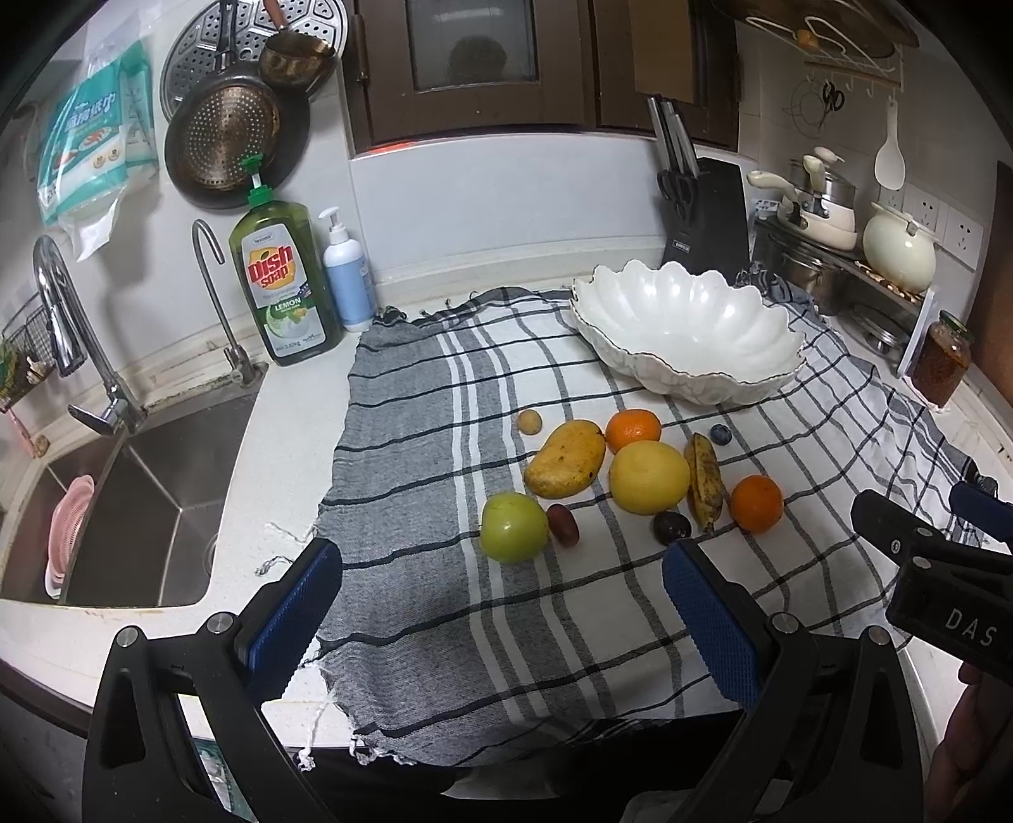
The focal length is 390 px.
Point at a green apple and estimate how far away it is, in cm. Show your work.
Location: (513, 527)
Opposite edges: (515, 492), (515, 563)
Apparent span = 563 - 492 = 71 px
Physical span ≈ 4.7 cm
Distance from the camera = focal length × physical span / apparent span = 390 × 4.7 / 71 = 25.8 cm
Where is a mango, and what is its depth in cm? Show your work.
Location: (565, 458)
Opposite edges: (544, 443), (593, 480)
Apparent span = √((593 - 544)² + (480 - 443)²) = 61 px
Physical span ≈ 4.8 cm
Distance from the camera = focal length × physical span / apparent span = 390 × 4.8 / 61 = 30.7 cm
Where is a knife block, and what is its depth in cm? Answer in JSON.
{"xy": [706, 216], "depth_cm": 48.5}
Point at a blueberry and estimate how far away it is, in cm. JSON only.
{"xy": [720, 434], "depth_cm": 32.1}
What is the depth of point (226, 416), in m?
0.448
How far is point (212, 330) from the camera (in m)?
0.508
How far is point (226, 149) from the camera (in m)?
0.309
